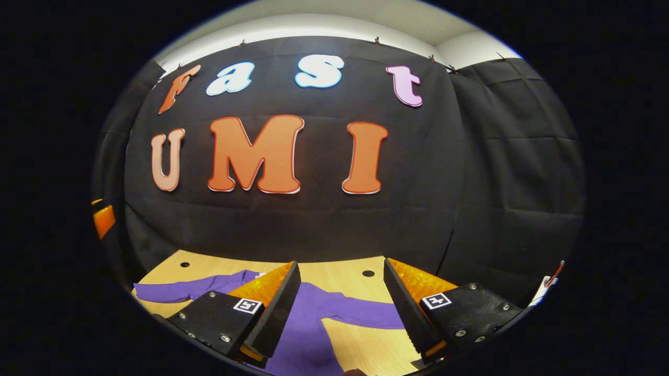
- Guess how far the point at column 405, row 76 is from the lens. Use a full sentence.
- The z-distance from the camera to the point at column 405, row 76 is 20.8 inches.
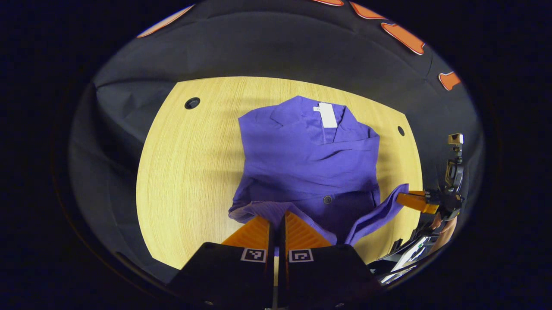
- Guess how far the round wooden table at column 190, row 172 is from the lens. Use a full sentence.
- The z-distance from the camera to the round wooden table at column 190, row 172 is 12.6 inches.
